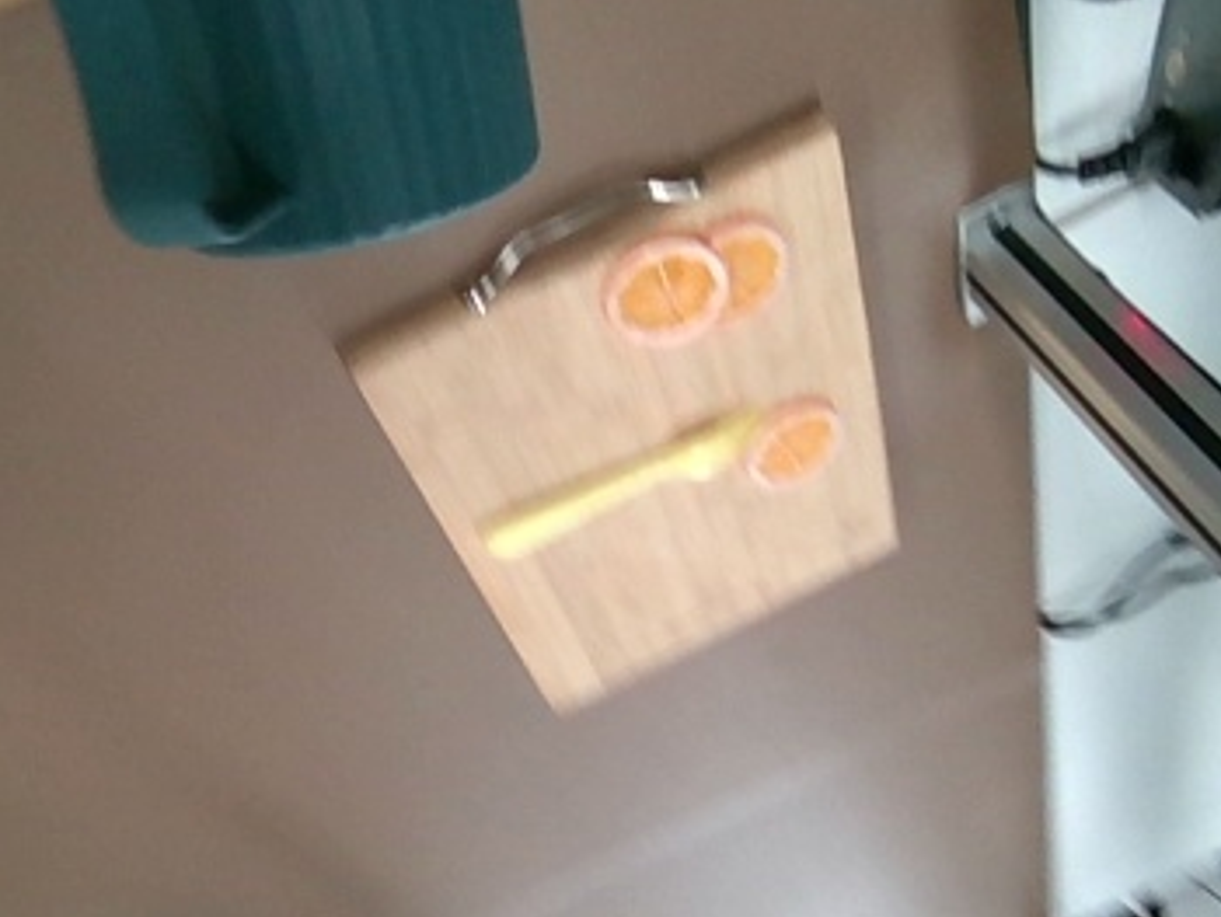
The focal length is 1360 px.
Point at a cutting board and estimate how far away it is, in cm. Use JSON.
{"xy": [504, 406], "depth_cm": 64.3}
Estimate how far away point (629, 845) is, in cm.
106.0
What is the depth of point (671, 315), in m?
0.630
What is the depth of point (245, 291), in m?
0.566
